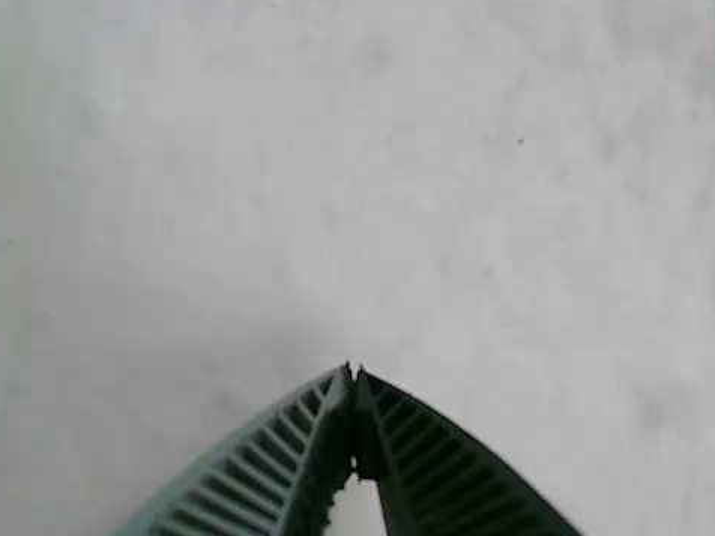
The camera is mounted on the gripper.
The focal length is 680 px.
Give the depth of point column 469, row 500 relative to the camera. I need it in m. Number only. 0.092
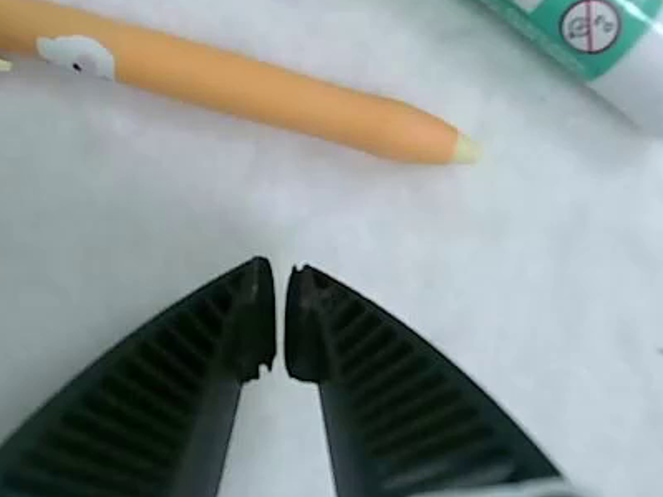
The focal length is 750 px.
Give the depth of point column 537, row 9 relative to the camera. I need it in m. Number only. 0.144
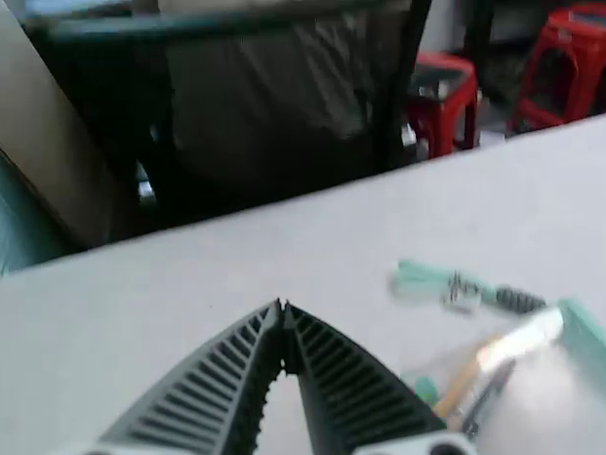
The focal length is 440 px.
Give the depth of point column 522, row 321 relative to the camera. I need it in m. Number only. 0.344
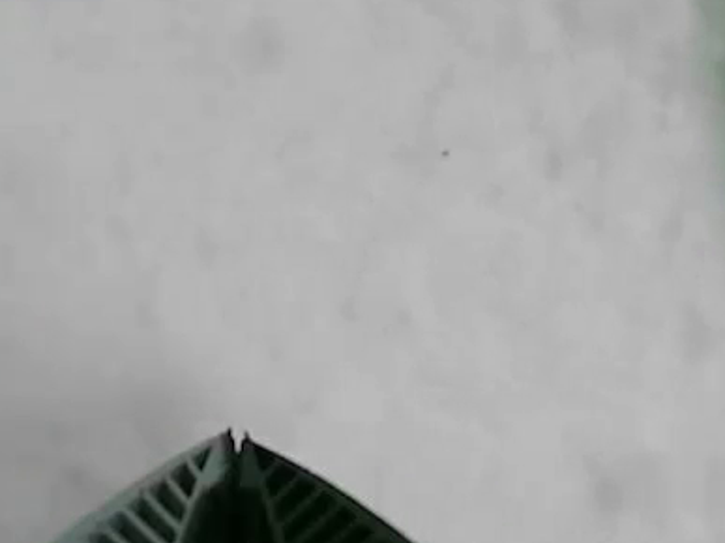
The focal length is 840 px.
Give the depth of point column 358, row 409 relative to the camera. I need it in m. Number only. 0.140
